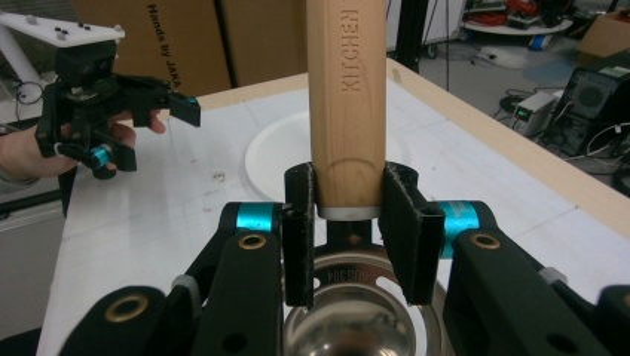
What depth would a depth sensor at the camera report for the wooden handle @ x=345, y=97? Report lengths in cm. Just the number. 9.3
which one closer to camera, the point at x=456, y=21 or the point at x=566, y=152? point at x=566, y=152
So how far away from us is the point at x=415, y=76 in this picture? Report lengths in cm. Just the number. 62.9
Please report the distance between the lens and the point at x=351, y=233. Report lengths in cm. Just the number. 10.1
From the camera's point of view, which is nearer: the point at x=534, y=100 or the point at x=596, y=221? point at x=596, y=221
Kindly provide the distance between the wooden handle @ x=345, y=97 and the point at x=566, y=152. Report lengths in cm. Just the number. 172.6
